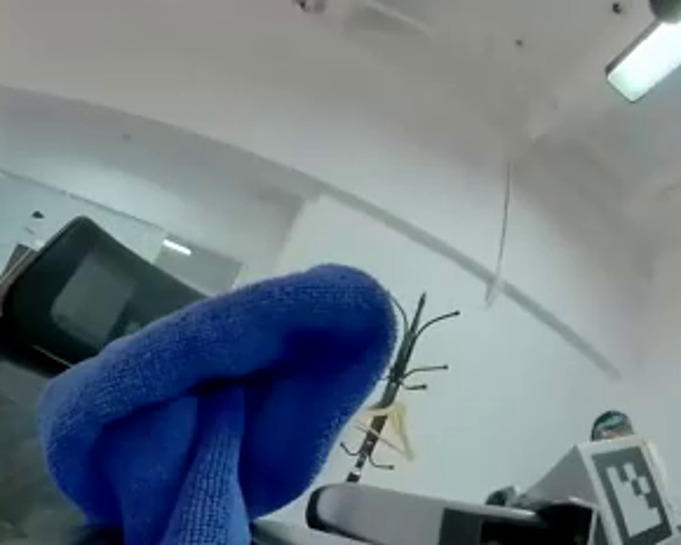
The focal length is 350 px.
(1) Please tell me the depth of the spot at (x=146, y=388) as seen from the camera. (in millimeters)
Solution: 79 millimeters
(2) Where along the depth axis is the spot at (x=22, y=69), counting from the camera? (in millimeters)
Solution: 1545 millimeters
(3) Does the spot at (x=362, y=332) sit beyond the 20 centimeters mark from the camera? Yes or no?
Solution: no
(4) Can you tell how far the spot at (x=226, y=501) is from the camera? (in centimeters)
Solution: 7.5 centimeters
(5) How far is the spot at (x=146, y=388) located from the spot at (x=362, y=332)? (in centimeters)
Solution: 6.1 centimeters
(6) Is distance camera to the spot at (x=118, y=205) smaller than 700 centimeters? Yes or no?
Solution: yes
